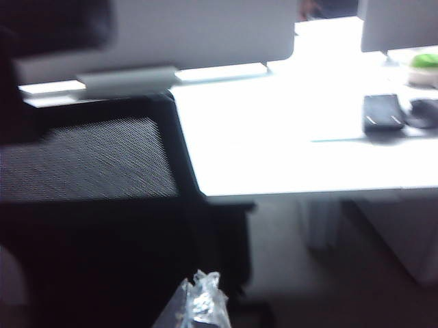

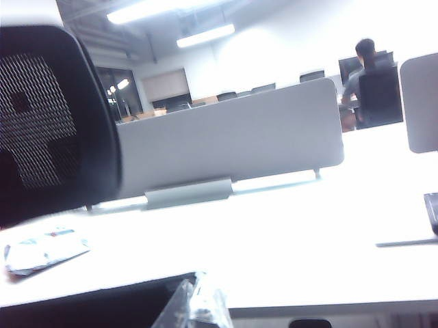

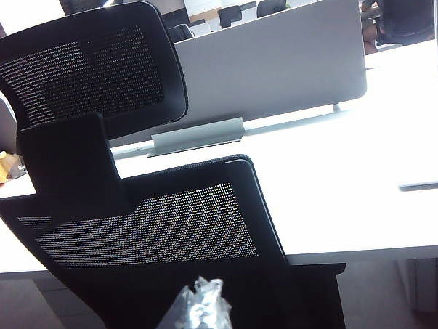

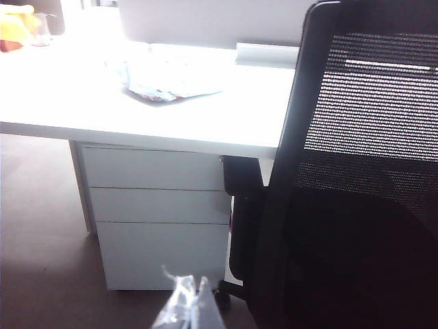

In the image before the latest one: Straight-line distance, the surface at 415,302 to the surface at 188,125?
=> about 1059 millimeters
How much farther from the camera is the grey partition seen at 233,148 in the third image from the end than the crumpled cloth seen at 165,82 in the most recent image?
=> 496 millimeters
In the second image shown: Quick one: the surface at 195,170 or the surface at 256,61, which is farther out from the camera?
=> the surface at 256,61
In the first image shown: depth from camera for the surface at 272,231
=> about 1466 millimeters
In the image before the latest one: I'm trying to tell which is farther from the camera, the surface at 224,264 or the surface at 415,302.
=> the surface at 415,302
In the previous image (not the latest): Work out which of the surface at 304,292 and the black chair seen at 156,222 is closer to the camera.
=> the black chair seen at 156,222
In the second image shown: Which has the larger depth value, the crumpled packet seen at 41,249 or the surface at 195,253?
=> the crumpled packet seen at 41,249
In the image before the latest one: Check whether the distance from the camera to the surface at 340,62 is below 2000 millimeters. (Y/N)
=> Y
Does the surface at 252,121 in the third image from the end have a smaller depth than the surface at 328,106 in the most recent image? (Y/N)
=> N
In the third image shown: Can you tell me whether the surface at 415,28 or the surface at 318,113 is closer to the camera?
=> the surface at 318,113
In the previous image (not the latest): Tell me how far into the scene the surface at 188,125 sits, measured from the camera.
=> about 1269 millimeters
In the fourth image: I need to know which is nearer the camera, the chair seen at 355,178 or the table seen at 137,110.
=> the chair
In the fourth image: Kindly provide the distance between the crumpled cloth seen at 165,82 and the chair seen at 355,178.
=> about 446 millimeters
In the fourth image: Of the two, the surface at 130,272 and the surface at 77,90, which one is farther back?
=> the surface at 130,272
